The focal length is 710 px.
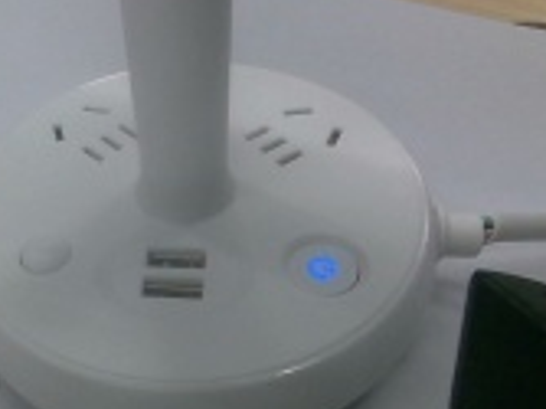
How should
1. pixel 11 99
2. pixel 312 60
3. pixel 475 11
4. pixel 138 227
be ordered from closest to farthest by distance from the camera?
1. pixel 138 227
2. pixel 11 99
3. pixel 312 60
4. pixel 475 11

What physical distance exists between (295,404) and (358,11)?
19.2 centimetres

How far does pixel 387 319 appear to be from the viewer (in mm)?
150

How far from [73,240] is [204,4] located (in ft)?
0.198

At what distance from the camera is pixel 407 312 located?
0.513 feet

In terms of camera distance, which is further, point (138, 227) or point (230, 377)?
point (138, 227)

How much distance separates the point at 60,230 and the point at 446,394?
9.6cm

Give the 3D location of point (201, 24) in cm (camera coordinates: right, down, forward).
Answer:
(-1.4, -3.3, 13.5)

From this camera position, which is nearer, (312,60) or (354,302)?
(354,302)

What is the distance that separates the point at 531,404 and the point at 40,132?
5.65 inches

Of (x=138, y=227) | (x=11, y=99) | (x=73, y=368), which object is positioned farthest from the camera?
(x=11, y=99)

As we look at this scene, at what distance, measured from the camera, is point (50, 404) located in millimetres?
142

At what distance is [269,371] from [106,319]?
0.114 feet

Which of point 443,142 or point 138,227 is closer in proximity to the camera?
point 138,227

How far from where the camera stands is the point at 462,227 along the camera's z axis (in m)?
0.181

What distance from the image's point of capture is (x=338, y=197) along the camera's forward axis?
0.566ft

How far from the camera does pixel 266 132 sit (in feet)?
0.621

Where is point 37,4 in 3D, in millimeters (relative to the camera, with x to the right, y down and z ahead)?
(-101, -86, 299)

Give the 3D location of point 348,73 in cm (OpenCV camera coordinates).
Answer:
(2.5, -4.5, 26.4)

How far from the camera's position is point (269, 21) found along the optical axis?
0.289 metres

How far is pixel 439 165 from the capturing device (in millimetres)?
230

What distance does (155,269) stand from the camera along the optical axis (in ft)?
0.501

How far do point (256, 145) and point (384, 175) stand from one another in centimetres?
3.2
